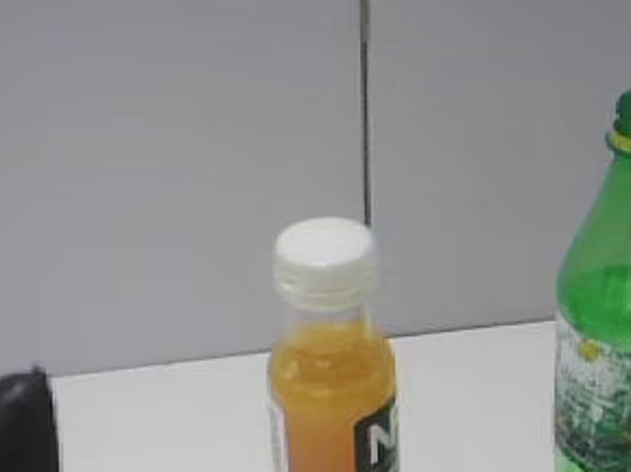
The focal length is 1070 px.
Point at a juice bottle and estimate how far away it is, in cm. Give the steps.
Pixel: (332, 368)
Edge pixels: (273, 438), (395, 433)
Size in the image = √((395 - 273)² + (438 - 433)²) = 122 px
Physical size ≈ 4.5 cm
Distance = focal length · physical size / size in the image = 1070 · 4.5 / 122 = 39.5 cm
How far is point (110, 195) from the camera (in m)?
0.58
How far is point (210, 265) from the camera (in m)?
0.61
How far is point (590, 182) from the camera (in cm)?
63.5
